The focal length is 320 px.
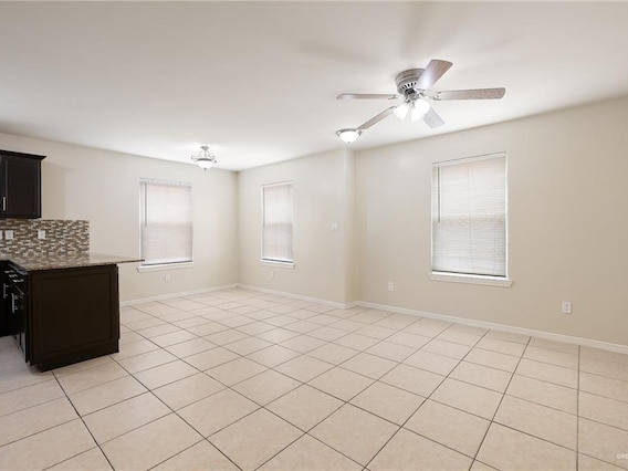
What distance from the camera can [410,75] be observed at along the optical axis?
2.53 meters

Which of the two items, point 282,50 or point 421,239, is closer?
point 282,50

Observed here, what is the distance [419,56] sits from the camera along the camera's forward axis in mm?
2335

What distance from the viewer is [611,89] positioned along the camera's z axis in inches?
112

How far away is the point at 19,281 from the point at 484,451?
4.20 m

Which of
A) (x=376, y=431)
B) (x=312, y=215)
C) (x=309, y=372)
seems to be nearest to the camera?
(x=376, y=431)

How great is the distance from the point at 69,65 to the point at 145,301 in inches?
160

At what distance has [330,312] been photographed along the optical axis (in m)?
4.88

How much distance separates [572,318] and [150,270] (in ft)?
20.2

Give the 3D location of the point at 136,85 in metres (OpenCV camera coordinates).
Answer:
(-1.59, -1.35, 2.90)

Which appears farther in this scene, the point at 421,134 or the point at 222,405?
the point at 421,134

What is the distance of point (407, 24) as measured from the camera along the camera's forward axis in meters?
2.00

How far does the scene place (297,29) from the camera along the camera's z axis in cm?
208

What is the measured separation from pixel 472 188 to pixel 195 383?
12.7ft

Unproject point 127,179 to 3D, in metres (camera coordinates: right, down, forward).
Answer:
(-3.13, -0.94, 5.45)

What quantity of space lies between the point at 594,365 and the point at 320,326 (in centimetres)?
286

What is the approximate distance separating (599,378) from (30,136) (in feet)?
23.0

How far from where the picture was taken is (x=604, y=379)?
2.56 meters

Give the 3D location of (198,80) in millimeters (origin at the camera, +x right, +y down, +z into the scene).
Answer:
(-1003, -1355, 2793)

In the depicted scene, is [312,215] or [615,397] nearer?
[615,397]

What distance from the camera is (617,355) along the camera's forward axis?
9.90 feet

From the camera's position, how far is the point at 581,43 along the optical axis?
214cm

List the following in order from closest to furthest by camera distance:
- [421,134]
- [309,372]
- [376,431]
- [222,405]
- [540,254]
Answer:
1. [376,431]
2. [222,405]
3. [309,372]
4. [540,254]
5. [421,134]
